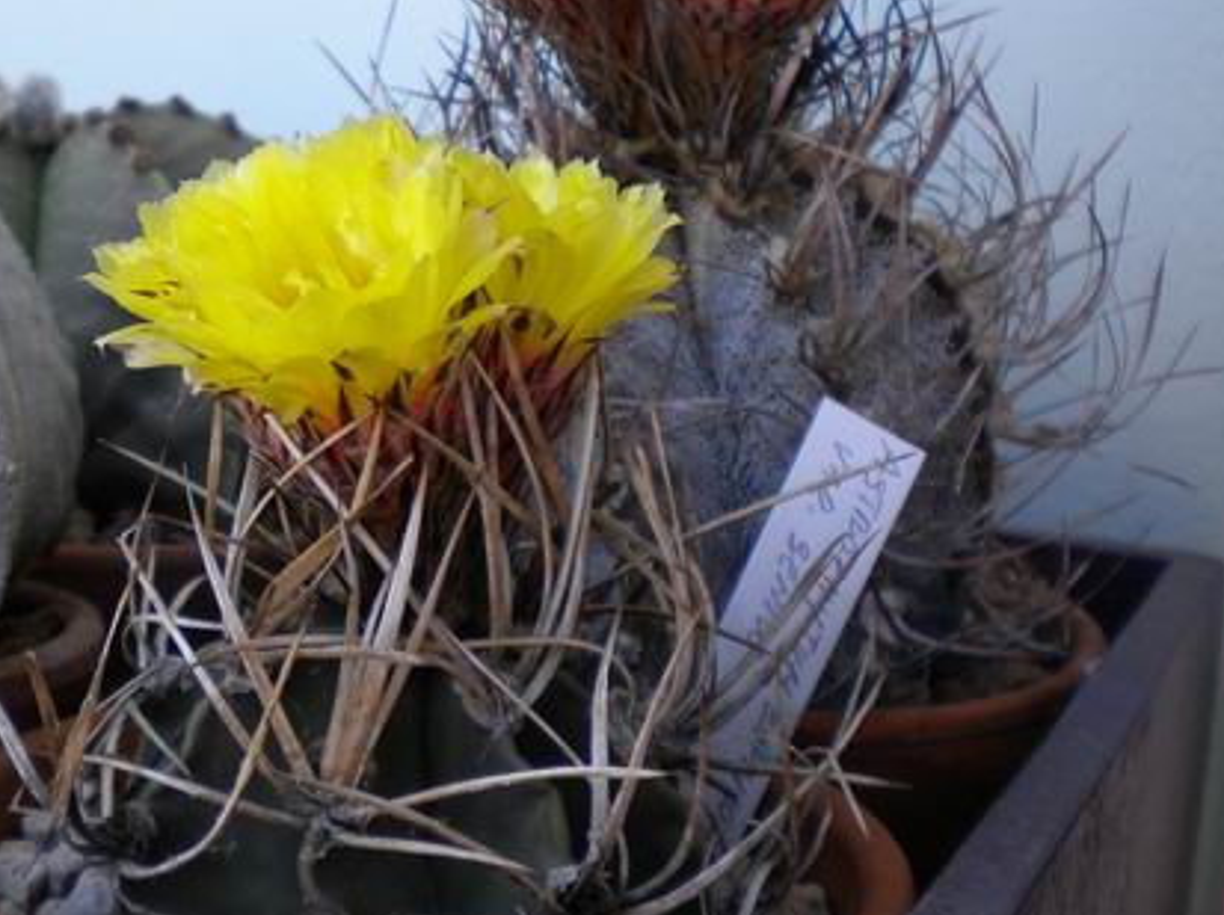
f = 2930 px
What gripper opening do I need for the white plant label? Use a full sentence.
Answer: In reality, the white plant label is 1.3 cm wide.
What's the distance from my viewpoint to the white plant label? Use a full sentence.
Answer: In camera coordinates, the white plant label has a depth of 32.9 cm.
